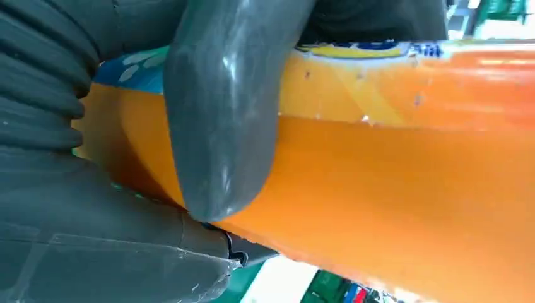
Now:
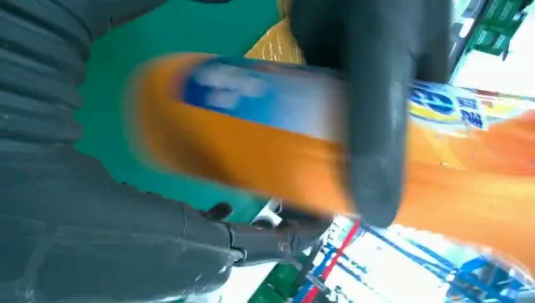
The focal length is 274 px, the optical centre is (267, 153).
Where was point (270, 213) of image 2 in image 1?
hidden
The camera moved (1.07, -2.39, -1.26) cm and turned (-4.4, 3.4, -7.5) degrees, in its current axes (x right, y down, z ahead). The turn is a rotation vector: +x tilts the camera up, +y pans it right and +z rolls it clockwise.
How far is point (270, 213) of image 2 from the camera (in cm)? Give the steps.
Same point in image 1: hidden, so can't triangulate
Estimated depth ≈ 81.2 cm
